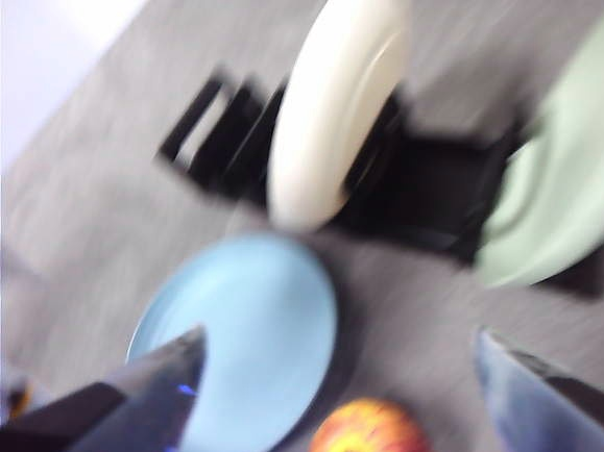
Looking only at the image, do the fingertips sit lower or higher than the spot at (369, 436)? higher
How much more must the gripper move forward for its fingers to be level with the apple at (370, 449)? about 8.9 cm
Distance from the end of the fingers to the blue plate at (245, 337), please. about 28.8 cm
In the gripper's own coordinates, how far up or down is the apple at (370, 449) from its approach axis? 12.7 cm down
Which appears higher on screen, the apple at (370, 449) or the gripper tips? the gripper tips
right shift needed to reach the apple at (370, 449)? yes
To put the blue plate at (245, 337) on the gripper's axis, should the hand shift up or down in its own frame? down
